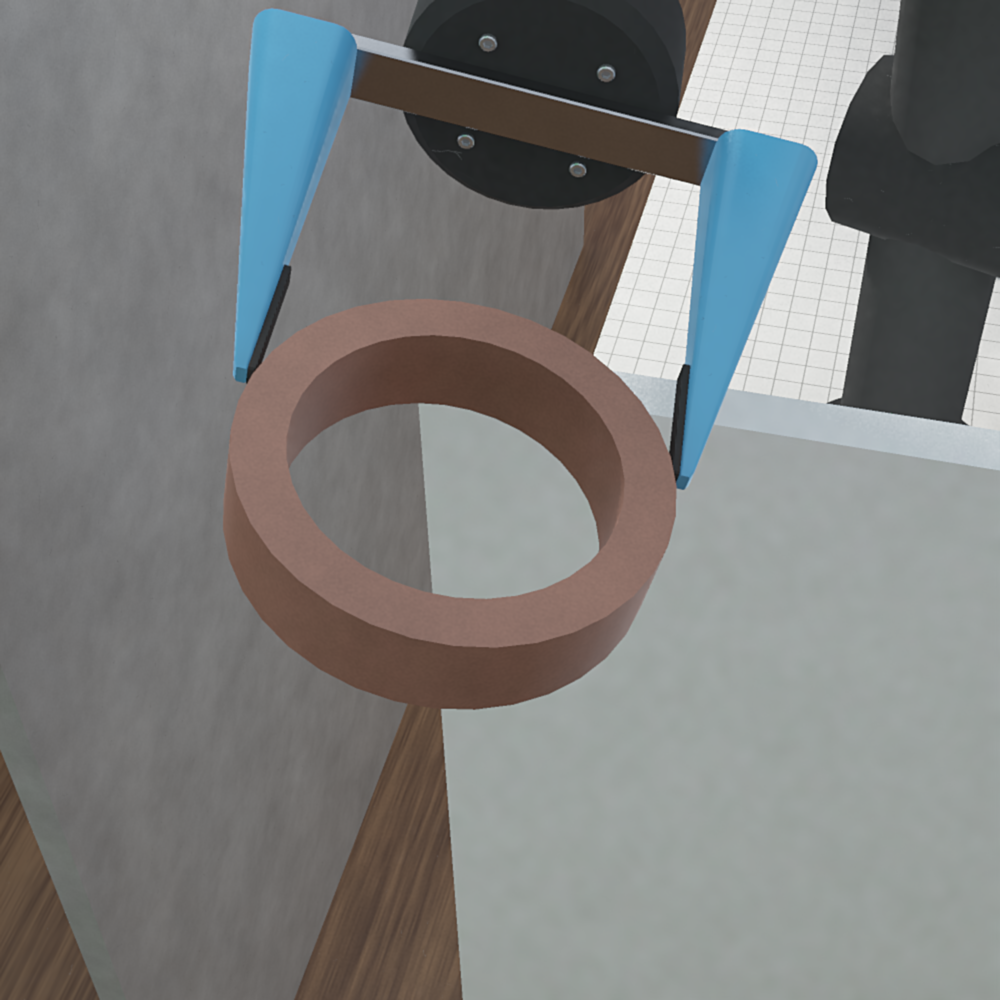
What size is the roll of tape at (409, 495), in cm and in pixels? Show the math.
True span: about 9.6 cm
Edge pixels: (229, 448), (660, 561)
Span in the image = sqrt((660 - 229)^2 + (561 - 448)^2) = 446 px
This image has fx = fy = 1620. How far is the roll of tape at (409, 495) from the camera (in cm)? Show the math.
Depth = focal length * true span / span in the image = 1620 * 9.6 / 446 = 34.9 cm
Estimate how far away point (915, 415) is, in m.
0.739
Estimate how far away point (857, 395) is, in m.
0.752
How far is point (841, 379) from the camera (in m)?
0.885
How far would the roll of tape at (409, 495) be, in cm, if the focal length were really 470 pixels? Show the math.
Depth = focal length * true span / span in the image = 470 * 9.6 / 446 = 10.1 cm
